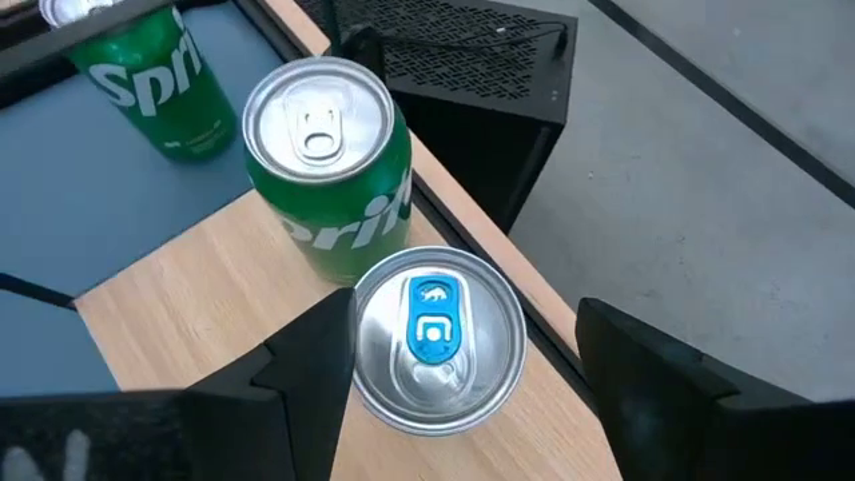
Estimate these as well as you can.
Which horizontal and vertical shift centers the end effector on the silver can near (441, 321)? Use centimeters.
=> Left: 0.8 cm, down: 1.0 cm.
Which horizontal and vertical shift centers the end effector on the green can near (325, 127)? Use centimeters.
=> Left: 4.9 cm, up: 4.0 cm.
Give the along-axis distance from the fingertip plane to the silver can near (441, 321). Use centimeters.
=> 1.5 cm.
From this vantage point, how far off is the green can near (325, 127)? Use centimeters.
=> 15.2 cm.
